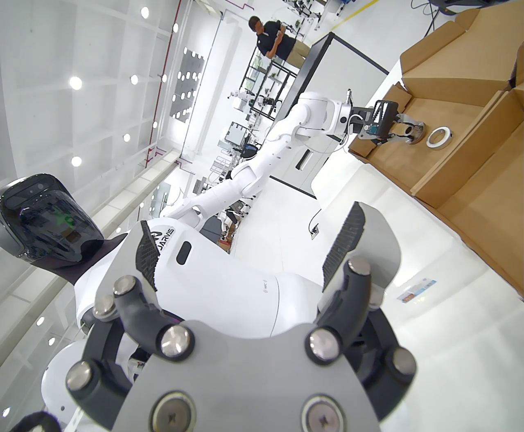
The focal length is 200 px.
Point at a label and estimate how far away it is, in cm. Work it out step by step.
Pixel: (415, 290)
Edge pixels: (400, 300), (431, 279)
Span in pixels = √((431 − 400)² + (300 − 279)²) = 37 px
Real span ≈ 6.8 cm
Distance = focal length × real span / span in pixels = 200 × 6.8 / 37 = 36.8 cm
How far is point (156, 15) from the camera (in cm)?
490.8
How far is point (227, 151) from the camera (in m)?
6.064
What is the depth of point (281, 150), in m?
0.547
